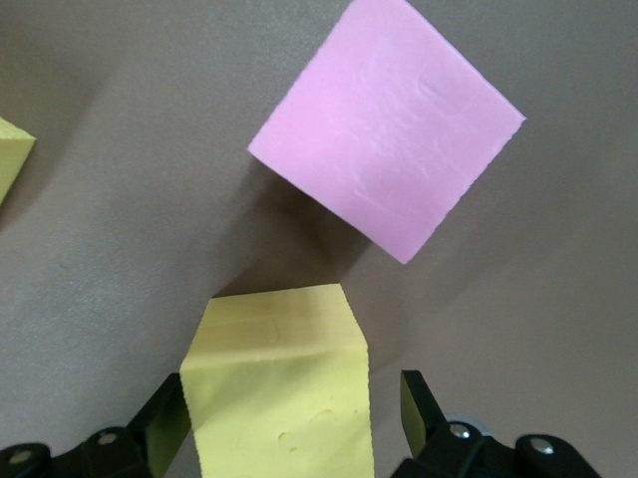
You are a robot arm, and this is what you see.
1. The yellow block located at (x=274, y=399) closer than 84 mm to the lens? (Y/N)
N
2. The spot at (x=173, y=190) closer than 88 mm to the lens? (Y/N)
N
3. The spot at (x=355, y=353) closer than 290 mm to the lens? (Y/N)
Y
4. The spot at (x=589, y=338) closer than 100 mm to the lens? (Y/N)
N
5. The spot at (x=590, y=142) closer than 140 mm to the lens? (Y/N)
N
